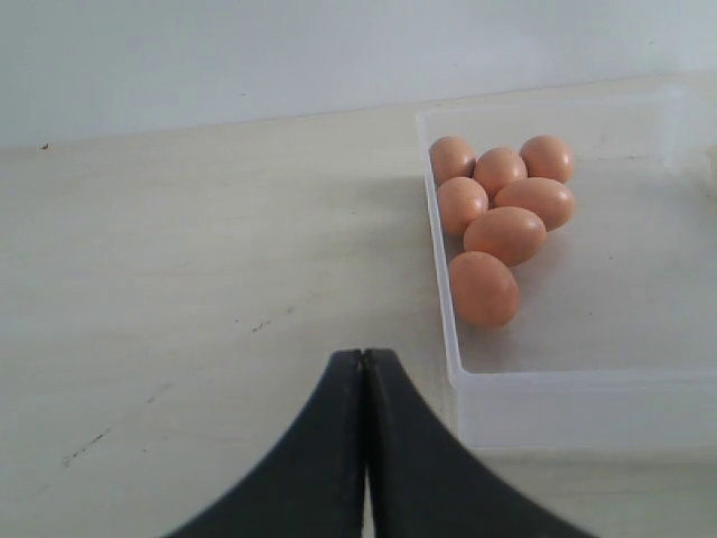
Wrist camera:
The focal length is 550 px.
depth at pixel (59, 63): 59cm
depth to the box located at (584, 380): 24cm
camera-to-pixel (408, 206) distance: 47cm
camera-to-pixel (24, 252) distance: 46cm
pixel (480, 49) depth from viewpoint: 64cm
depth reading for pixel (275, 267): 41cm
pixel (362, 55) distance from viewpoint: 63cm
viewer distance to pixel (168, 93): 63cm
